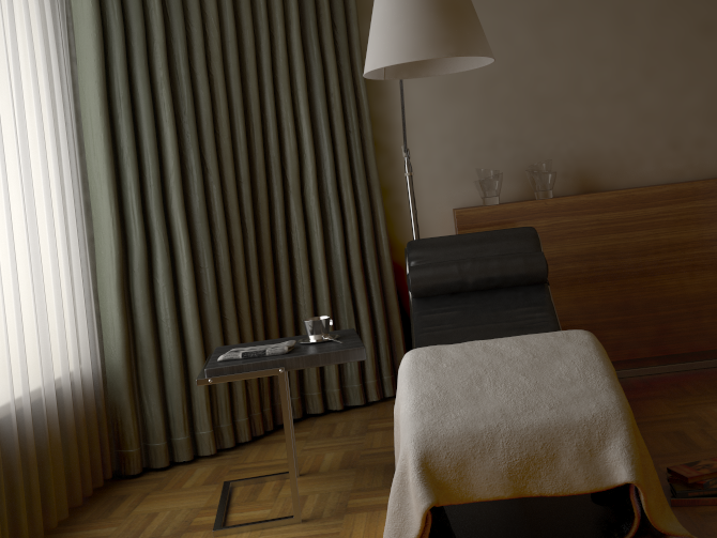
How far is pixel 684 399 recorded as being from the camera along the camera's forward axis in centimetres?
401

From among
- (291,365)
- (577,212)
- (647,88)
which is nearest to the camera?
(291,365)

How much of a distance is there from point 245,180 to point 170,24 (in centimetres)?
76

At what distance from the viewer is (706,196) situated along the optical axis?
447 centimetres

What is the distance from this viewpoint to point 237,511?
334cm

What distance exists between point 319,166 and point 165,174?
0.86 m

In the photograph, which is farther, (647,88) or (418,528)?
(647,88)

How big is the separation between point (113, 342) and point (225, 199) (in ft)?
2.58

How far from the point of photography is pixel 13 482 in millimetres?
3077

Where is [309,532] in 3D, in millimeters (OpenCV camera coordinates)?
(-145, 801, 3032)

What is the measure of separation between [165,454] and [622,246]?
2279 mm

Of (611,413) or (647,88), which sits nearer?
(611,413)

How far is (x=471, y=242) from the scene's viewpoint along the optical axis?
4.01 metres

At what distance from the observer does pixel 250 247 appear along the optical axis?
432 cm

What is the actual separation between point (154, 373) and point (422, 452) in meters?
1.77

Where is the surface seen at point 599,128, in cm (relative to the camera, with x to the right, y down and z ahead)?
(128, -74, 491)

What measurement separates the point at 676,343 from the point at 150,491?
8.17 ft

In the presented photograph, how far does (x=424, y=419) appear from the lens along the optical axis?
103 inches

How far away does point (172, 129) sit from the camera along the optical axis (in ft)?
13.2

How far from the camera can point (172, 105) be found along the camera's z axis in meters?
4.02

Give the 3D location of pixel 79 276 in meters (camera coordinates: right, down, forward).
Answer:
(-1.06, 0.02, 3.69)

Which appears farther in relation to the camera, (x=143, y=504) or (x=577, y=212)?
(x=577, y=212)

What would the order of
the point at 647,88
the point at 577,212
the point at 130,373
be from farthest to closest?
1. the point at 647,88
2. the point at 577,212
3. the point at 130,373
